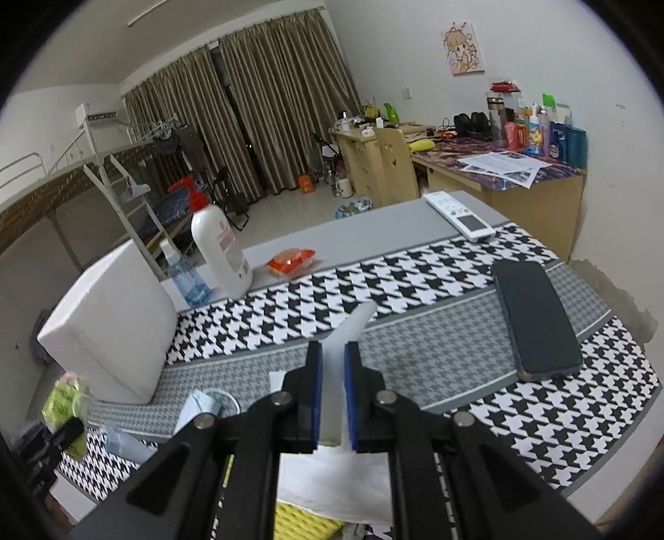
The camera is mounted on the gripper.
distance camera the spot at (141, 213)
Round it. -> 267 cm.
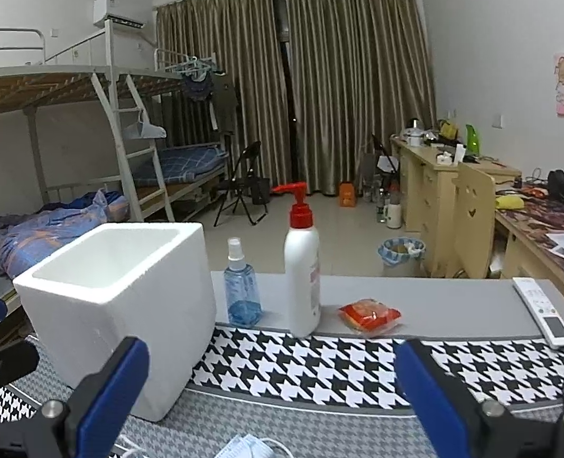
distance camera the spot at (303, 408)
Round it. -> 30 cm.
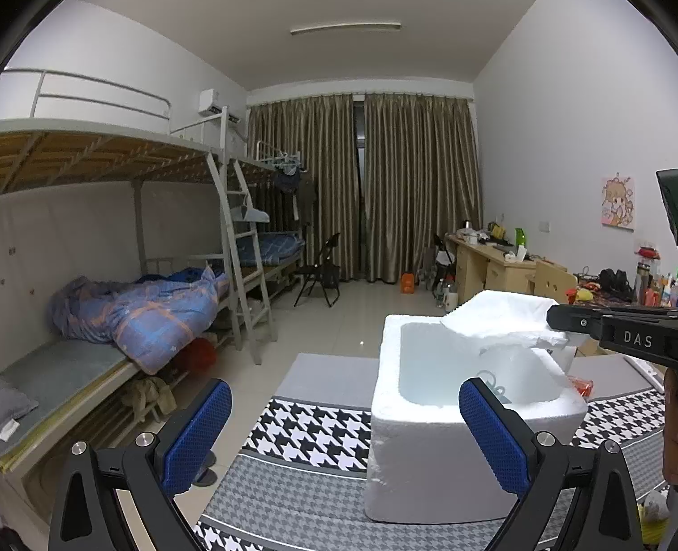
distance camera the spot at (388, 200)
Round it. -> 361 cm.
